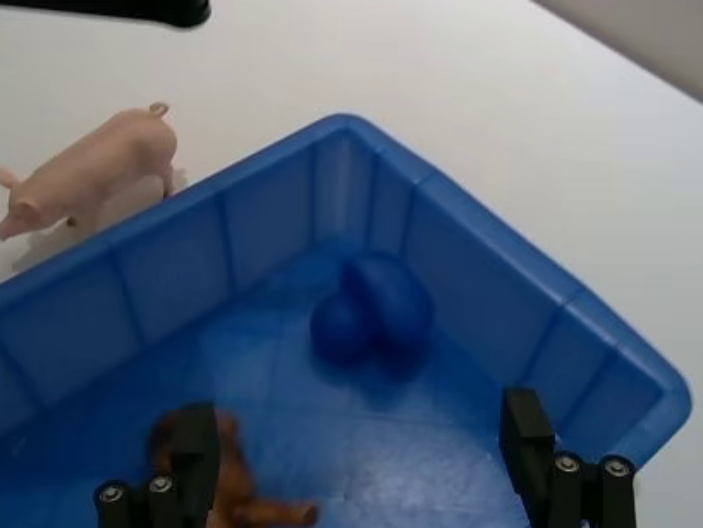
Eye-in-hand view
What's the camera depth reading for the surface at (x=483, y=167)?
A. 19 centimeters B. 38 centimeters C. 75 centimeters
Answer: B
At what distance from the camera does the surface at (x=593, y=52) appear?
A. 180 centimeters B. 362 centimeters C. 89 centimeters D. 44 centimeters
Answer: D
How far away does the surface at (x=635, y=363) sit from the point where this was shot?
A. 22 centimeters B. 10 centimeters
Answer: A
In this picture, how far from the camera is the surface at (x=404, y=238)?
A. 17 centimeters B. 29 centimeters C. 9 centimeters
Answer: B
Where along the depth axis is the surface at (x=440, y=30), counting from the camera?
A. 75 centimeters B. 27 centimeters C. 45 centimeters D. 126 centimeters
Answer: C
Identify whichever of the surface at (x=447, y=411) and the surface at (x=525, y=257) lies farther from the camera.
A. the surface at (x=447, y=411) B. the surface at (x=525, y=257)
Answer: A
